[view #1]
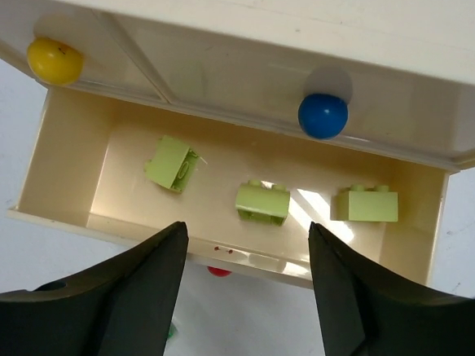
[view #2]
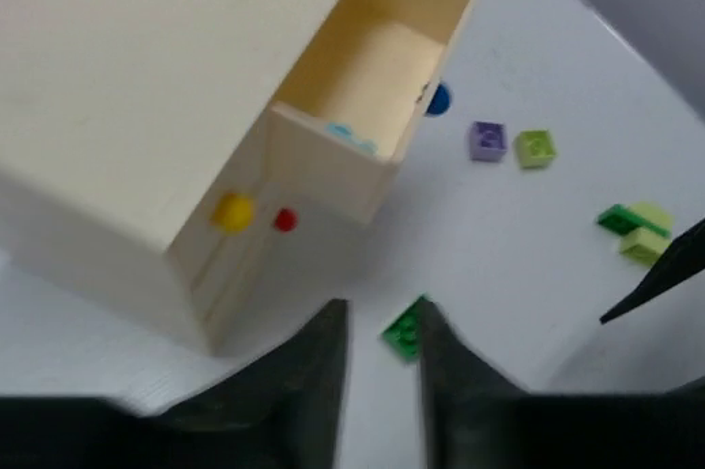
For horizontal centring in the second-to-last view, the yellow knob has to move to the right.
